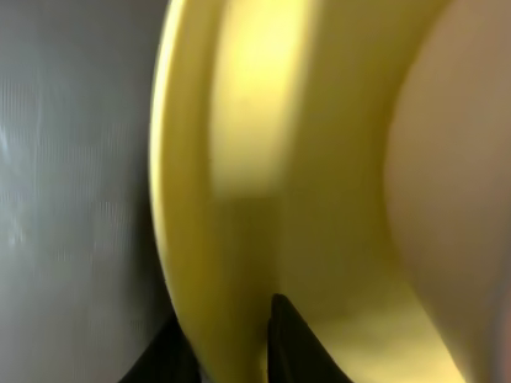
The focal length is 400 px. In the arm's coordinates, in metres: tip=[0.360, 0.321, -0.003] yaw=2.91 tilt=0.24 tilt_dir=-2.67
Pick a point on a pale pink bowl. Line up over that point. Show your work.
Pale pink bowl: pixel (475, 150)
Spot straight below the gripper: (224, 332)
Gap right in the image ≈ 0.056 m
Gap up in the image ≈ 0.042 m
Image right, in the arm's axes = (cos(yaw), sin(yaw)) = (cos(2.91), sin(2.91)) = (-0.973, 0.230)
Image up, in the arm's axes = (-sin(yaw), cos(yaw)) = (-0.230, -0.973)
Move = gap right · image right + gap up · image up = 0.056 · (-0.973, 0.230) + 0.042 · (-0.230, -0.973) = (-0.064, -0.028) m
New position = tip + move = (0.360, 0.321) + (-0.064, -0.028) = (0.296, 0.293) m
Distance to move = √((-0.064)² + (-0.028)²) = 0.070 m
Lined up already (within 0.02 m)? 0.070 ≥ 0.02, so no
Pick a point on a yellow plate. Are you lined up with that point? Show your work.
Yellow plate: pixel (266, 150)
Spot straight below the gripper: (224, 332)
Gap right in the image ≈ 0.008 m
Gap up in the image ≈ 0.043 m
Image right, in the arm's axes = (cos(yaw), sin(yaw)) = (cos(2.91), sin(2.91)) = (-0.973, 0.230)
Image up, in the arm's axes = (-sin(yaw), cos(yaw)) = (-0.230, -0.973)
Move = gap right · image right + gap up · image up = 0.008 · (-0.973, 0.230) + 0.043 · (-0.230, -0.973) = (-0.018, -0.040) m
New position = tip + move = (0.360, 0.321) + (-0.018, -0.040) = (0.342, 0.281) m
Distance to move = √((-0.018)² + (-0.040)²) = 0.044 m
Lined up (within 0.02 m)? 0.044 ≥ 0.02, so no
